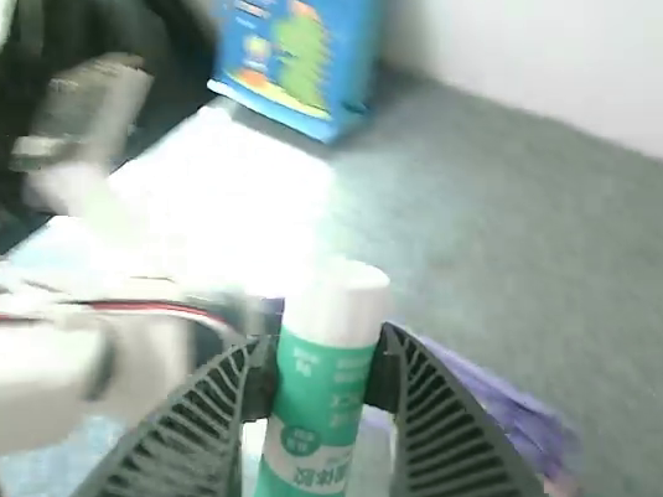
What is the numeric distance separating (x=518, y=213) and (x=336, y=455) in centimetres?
43.5

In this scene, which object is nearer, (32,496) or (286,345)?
(286,345)

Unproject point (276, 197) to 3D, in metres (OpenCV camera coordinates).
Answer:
(-0.060, -0.056, 0.621)

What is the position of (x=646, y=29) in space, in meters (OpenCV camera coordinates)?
(0.258, -0.180, 0.450)

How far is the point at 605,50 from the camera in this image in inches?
19.19

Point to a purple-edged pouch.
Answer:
[495,410]

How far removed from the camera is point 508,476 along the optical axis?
84 mm

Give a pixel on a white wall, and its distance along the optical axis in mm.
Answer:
(594, 32), 483 mm

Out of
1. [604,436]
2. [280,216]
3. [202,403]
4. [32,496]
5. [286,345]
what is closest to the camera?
[202,403]

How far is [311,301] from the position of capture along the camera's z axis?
11.8cm

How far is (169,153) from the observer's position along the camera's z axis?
73.3cm

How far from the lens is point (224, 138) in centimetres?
72.4

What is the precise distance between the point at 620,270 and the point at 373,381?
0.395m

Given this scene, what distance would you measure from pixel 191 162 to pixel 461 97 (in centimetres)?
33.8

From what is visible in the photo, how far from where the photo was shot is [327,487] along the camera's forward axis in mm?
127

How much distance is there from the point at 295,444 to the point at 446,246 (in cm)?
40.9

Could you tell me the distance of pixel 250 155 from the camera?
26.94 inches

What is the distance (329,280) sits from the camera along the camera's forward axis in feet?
0.383

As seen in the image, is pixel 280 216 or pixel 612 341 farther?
pixel 280 216
